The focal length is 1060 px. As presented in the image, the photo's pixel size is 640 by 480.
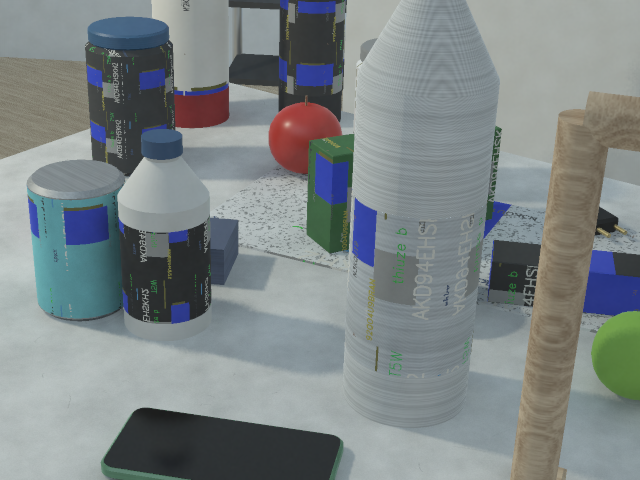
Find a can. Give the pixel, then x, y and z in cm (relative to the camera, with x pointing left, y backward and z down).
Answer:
[76,238], at (18.3, -79.8, -0.1)

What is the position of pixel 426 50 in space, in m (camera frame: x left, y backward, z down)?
(-0.062, -0.619, -0.110)

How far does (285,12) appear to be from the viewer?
121.2 cm

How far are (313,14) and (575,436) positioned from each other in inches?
25.35

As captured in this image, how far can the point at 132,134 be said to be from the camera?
3.543 feet

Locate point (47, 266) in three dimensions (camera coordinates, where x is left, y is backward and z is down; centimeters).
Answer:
(20.9, -81.4, 2.0)

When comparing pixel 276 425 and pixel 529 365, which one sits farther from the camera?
pixel 276 425

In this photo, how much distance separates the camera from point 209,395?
745mm

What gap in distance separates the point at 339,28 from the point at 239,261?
0.399 metres

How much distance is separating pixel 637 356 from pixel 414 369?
15.7 centimetres

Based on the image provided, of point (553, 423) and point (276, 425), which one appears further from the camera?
point (276, 425)

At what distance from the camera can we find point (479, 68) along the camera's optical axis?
2.064 ft

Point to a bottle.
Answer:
(165, 243)

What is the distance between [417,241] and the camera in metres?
0.658

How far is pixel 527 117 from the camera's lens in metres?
1.514

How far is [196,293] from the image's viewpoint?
80.5 centimetres

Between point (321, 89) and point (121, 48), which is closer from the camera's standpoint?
point (121, 48)

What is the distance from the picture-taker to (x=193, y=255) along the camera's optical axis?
0.789 metres

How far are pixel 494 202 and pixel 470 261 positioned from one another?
0.399 metres
